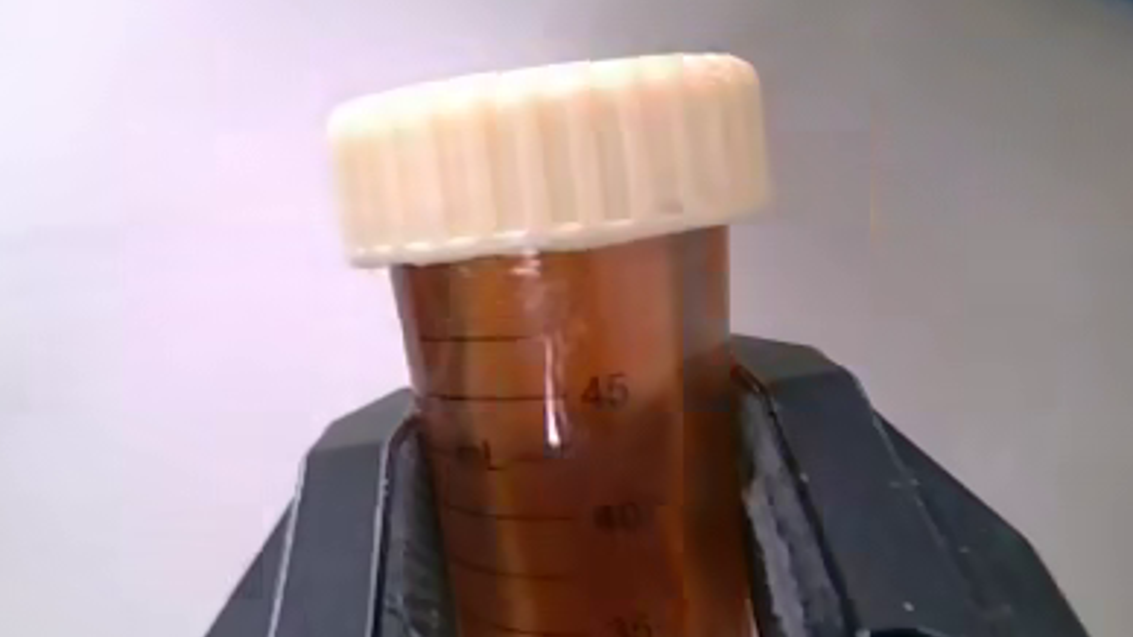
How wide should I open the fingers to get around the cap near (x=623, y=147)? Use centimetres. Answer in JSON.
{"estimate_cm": 1.2}
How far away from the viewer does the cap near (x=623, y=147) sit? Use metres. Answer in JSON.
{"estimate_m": 0.076}
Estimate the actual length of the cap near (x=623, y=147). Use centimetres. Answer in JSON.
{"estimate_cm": 3.0}
